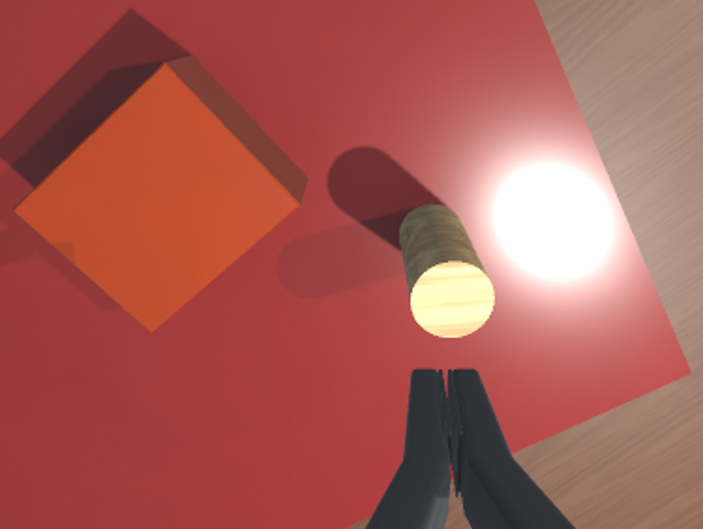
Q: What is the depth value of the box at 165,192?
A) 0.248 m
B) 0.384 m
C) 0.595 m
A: A)
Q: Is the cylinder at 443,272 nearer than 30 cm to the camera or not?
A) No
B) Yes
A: B)
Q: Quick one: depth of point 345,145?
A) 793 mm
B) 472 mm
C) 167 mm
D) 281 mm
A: D)
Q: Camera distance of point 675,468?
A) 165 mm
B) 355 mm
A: B)
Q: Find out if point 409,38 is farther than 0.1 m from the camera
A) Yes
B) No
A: A)
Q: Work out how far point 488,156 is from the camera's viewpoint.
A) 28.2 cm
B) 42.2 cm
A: A)
